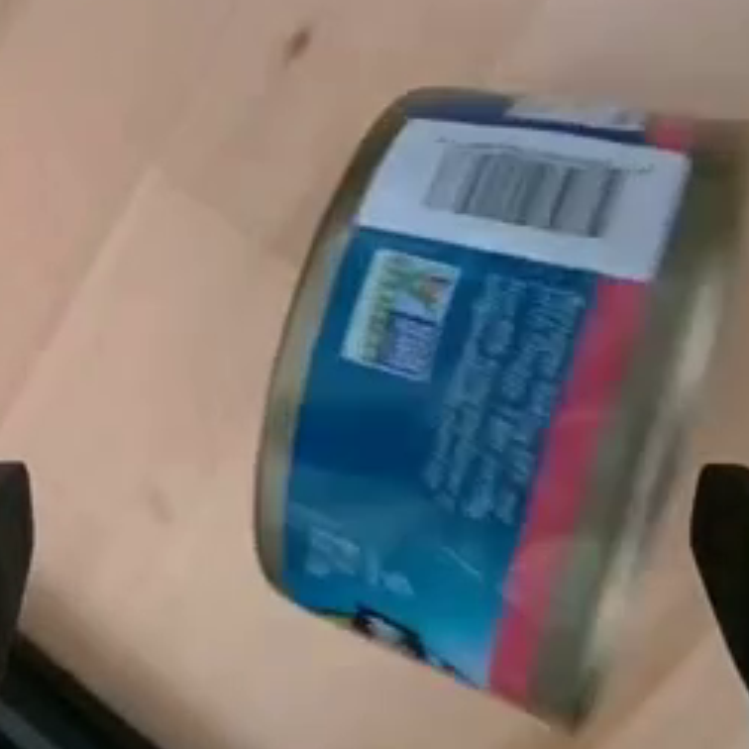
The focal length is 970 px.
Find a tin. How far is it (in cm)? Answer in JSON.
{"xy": [518, 266], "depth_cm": 10.4}
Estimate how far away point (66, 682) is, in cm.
23.5
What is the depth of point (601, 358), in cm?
9.8
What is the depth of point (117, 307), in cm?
21.0
